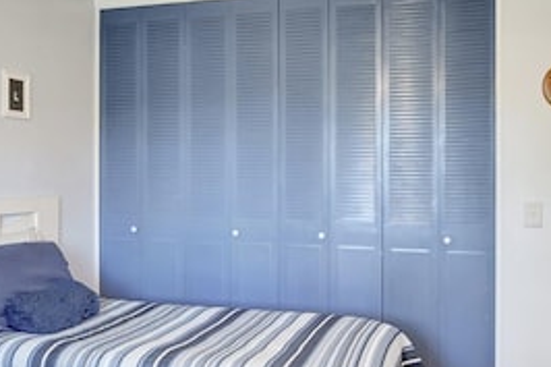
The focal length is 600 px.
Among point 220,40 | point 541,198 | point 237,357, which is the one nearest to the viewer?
point 237,357

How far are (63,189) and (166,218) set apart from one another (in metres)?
0.63

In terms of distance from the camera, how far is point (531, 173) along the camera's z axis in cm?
303

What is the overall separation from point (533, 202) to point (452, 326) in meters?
0.78

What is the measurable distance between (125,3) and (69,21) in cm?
37

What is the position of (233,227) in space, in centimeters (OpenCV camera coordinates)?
(-25, 25, 359)

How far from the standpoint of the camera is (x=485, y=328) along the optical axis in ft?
10.4

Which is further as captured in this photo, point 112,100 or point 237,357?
point 112,100

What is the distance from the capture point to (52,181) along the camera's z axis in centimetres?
345

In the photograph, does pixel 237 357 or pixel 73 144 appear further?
pixel 73 144

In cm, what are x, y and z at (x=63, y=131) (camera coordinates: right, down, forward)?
(-124, -31, 353)

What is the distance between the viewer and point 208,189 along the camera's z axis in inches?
143

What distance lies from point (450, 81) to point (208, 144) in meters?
1.44

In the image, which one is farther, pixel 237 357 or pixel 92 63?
pixel 92 63

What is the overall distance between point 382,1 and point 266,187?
124 cm

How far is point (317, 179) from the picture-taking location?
3406 millimetres

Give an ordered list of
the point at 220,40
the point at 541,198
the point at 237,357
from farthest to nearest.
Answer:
the point at 220,40, the point at 541,198, the point at 237,357

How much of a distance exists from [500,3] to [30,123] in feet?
8.44

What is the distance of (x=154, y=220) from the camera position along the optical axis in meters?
3.74

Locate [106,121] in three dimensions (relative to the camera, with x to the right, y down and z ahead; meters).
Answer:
(-1.07, -0.41, 3.81)

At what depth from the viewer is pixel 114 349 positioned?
2315 millimetres

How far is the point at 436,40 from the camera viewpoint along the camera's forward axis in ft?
10.4

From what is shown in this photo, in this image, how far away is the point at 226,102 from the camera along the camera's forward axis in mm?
3551
